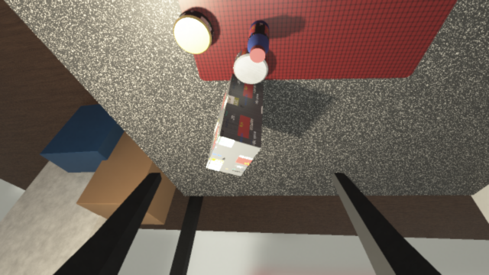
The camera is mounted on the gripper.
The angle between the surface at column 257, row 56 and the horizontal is 0 degrees.
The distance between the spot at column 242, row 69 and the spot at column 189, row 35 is 5.6 inches.
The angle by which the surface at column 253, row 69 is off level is 0 degrees.
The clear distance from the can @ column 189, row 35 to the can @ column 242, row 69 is 2.6 inches.
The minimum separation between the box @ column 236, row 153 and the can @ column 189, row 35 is 3.7 inches.
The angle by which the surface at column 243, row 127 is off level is 90 degrees.
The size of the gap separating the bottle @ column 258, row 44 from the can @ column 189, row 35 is 3.2 inches.
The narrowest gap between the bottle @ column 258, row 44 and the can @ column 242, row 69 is 0.7 inches.
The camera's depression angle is 39 degrees.
